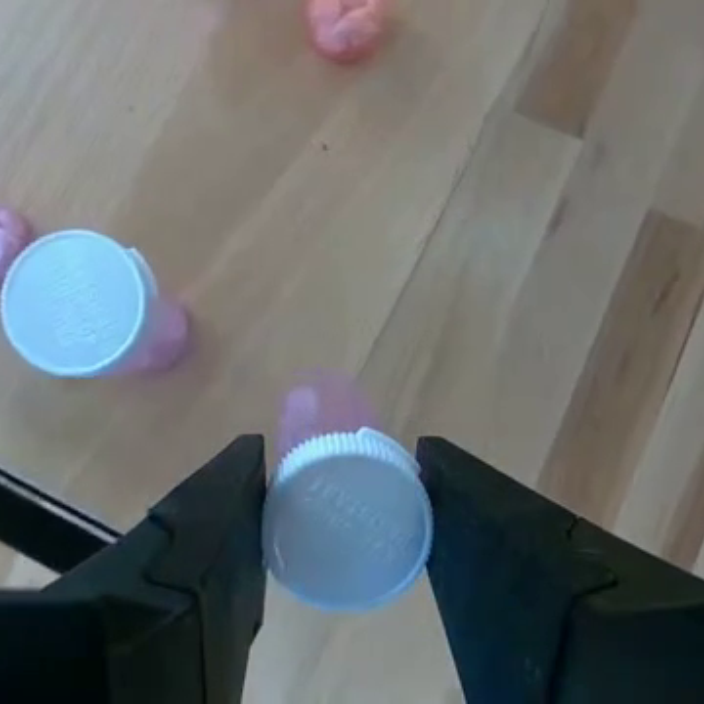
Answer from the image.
- the white cap @ <349, 511> span across: 2.3 centimeters
- the white cap @ <349, 511> z distance from camera: 8.8 centimeters
